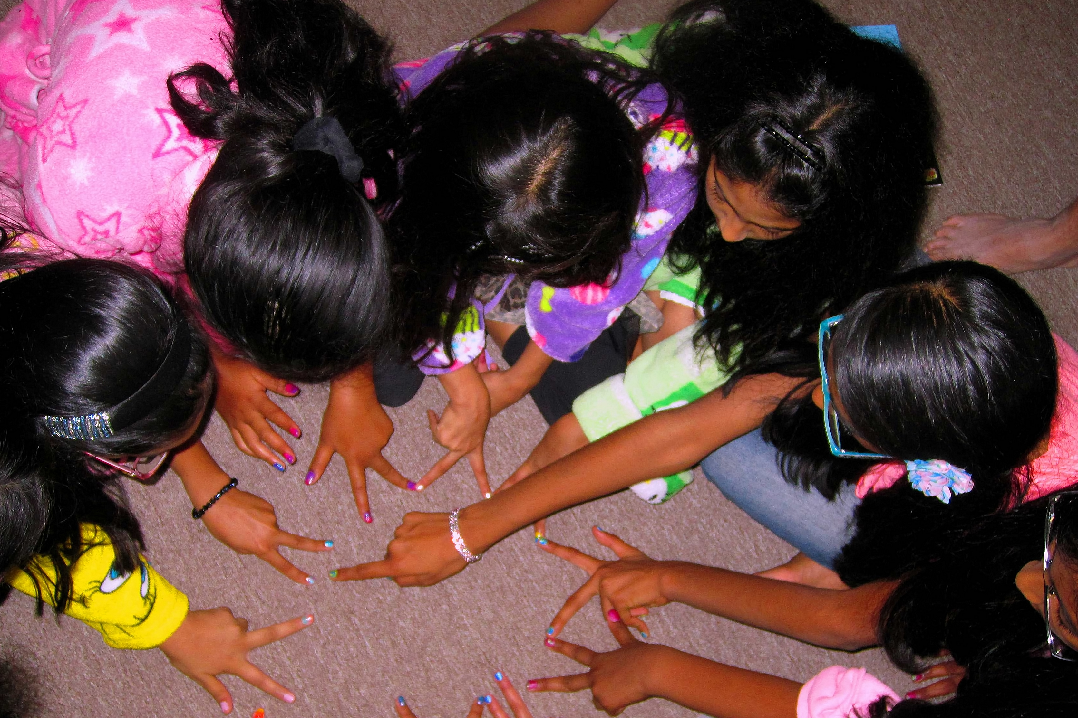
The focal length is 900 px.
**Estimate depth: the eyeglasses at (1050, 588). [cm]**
It's roughly 67.8 centimetres from the lens.

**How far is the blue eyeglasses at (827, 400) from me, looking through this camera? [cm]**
Depth: 75.3 centimetres.

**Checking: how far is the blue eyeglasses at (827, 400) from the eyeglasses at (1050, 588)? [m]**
That's roughly 0.221 metres.

